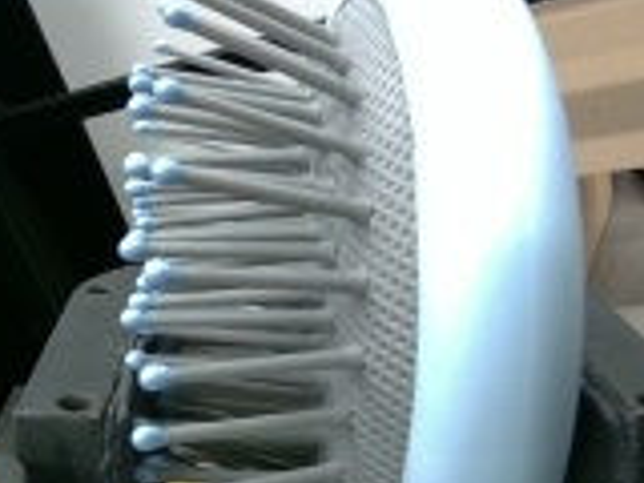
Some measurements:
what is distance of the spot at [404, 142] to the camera 0.083 metres
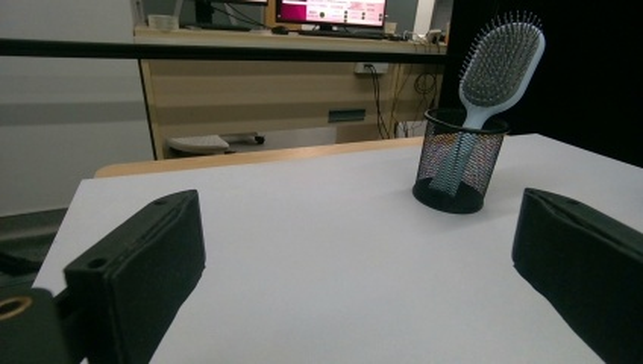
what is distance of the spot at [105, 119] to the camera 1.216 metres
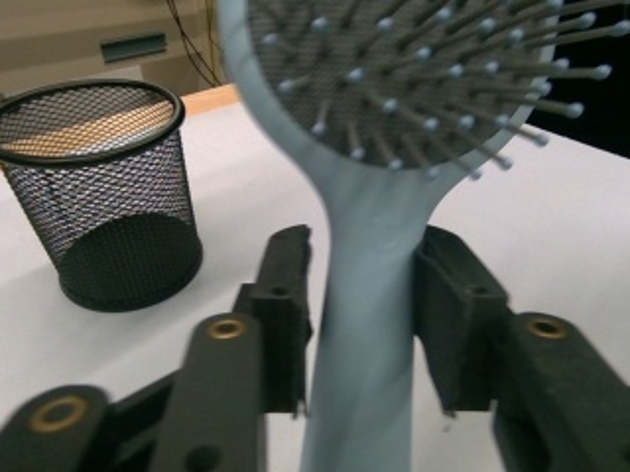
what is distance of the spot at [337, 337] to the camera 0.088 metres
